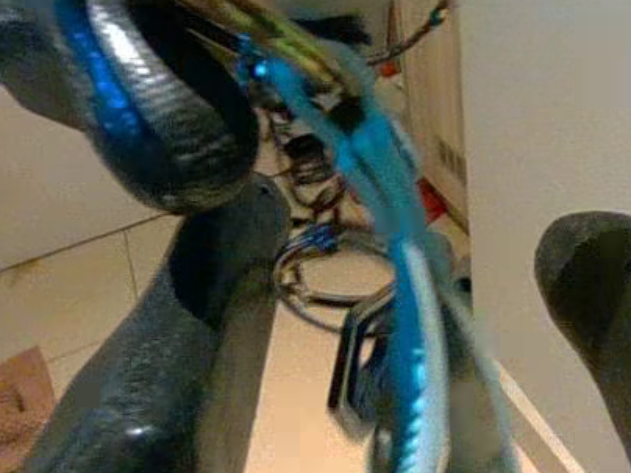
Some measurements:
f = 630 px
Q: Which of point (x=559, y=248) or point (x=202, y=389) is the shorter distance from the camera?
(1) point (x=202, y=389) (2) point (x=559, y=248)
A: (1) point (x=202, y=389)
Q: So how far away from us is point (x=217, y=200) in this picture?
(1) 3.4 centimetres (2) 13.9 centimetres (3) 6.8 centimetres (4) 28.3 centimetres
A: (3) 6.8 centimetres
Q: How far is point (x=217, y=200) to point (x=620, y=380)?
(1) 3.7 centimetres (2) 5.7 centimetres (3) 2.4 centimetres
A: (2) 5.7 centimetres
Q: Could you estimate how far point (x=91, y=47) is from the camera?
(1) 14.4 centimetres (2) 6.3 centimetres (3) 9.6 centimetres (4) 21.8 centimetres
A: (2) 6.3 centimetres
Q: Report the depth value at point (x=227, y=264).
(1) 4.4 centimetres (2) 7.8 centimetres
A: (2) 7.8 centimetres
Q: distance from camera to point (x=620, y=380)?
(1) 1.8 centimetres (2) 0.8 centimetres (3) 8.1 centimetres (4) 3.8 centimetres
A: (3) 8.1 centimetres
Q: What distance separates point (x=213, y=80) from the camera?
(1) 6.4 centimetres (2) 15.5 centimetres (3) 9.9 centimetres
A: (1) 6.4 centimetres
